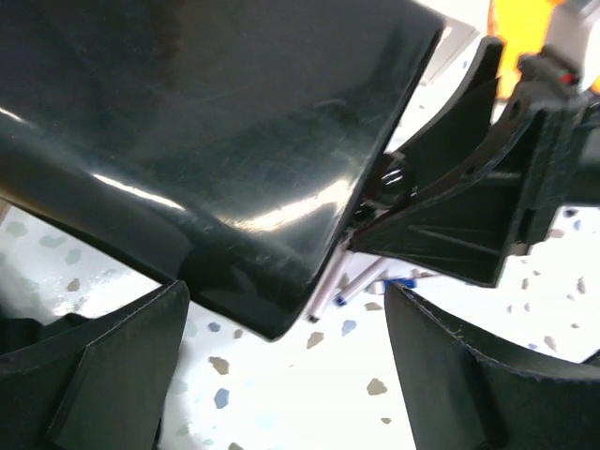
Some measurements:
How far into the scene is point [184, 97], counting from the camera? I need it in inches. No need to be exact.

~6 in

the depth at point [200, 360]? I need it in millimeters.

~297 mm

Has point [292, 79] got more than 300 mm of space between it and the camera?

no

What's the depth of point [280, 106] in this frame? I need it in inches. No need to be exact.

~6 in

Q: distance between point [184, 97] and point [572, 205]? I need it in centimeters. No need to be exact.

~19 cm

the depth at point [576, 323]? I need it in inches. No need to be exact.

~15 in

